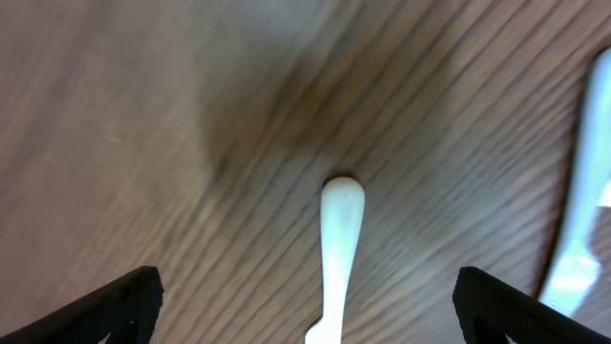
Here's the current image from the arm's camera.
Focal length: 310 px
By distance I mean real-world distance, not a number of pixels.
Distance (the spot at column 250, row 111, the spot at column 396, row 78)	2.8 in
depth to the spot at column 39, row 135	6.5 in
range to the spot at column 484, row 99	5.5 in
